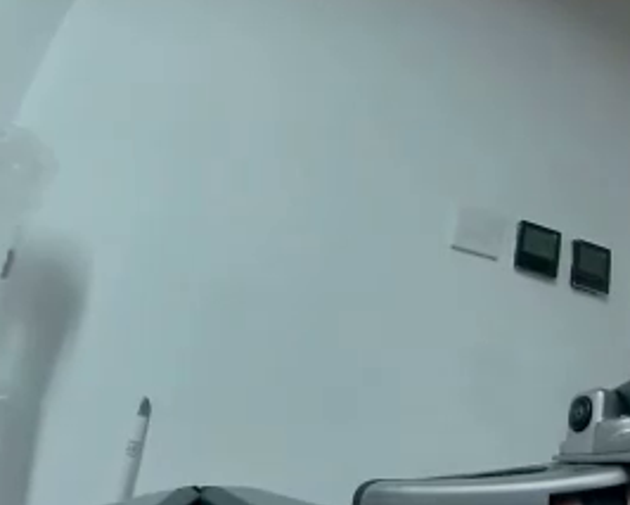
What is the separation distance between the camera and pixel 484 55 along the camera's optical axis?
0.825m

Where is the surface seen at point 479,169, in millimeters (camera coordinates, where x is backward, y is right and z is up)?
(-742, 337, 170)

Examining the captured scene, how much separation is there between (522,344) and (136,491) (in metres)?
0.805

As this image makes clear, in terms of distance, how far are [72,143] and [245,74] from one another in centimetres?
46.6

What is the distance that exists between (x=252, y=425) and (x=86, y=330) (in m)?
0.408

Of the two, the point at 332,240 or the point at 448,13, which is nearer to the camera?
the point at 332,240

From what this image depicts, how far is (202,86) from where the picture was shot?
0.795 metres

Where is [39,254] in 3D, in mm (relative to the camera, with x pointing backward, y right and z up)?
(-680, -642, 13)

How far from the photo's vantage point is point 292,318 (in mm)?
657

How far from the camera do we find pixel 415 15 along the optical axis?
855mm

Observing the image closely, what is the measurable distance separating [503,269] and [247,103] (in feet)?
2.046

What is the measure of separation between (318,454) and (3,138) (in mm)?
768

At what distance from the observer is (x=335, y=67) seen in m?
0.805

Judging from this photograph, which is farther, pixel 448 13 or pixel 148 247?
pixel 448 13

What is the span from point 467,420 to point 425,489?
1.881 ft

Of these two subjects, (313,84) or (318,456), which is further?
(313,84)

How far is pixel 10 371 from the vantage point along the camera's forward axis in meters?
0.603

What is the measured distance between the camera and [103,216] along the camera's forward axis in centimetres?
70.7

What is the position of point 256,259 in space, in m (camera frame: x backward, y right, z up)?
(-0.686, -0.110, -0.013)

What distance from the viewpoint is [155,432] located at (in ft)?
1.931

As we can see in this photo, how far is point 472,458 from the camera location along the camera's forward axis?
595 mm
